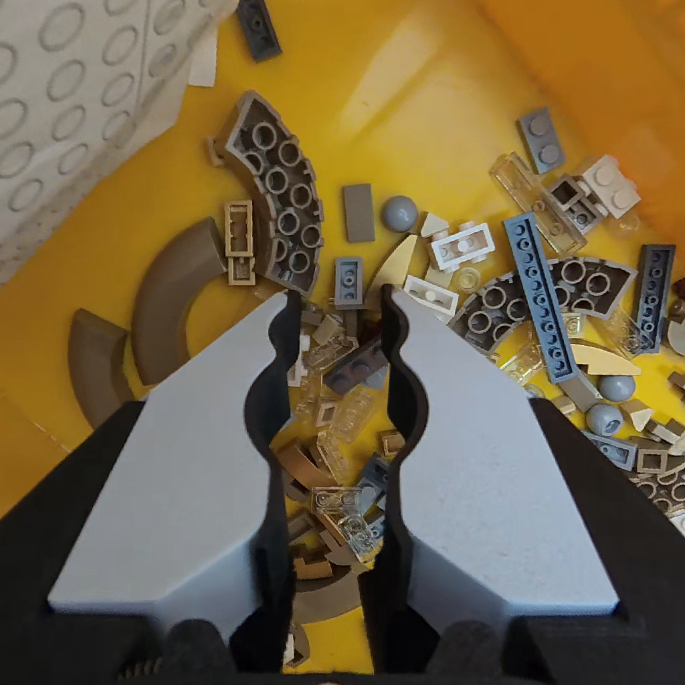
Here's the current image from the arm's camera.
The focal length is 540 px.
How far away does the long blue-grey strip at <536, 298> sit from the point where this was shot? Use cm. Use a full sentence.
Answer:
The z-distance from the camera to the long blue-grey strip at <536, 298> is 14.9 cm.
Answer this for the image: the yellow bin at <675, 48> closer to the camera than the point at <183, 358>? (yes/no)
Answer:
yes
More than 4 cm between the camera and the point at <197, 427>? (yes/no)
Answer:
yes
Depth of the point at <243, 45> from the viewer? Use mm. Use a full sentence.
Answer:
The z-distance from the camera to the point at <243, 45> is 145 mm.
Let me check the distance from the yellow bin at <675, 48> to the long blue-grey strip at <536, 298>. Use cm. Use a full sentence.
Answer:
A string stretched from the yellow bin at <675, 48> to the long blue-grey strip at <536, 298> would measure 6.6 cm.
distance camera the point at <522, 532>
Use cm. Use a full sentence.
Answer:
Measured from the camera, the point at <522, 532> is 7.2 cm away.
